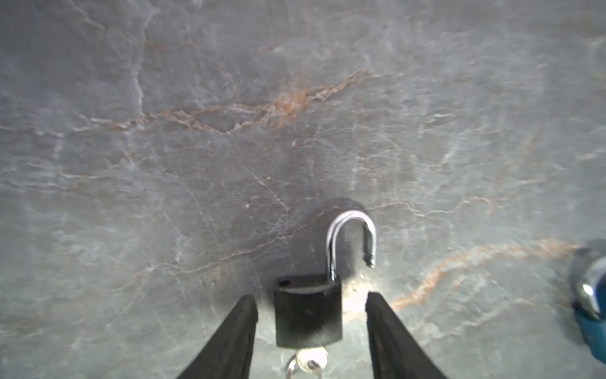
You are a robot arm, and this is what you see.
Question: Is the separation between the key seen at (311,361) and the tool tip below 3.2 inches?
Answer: Yes.

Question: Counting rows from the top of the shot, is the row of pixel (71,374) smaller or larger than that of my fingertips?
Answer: Larger.

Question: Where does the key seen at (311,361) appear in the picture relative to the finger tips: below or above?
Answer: Below.

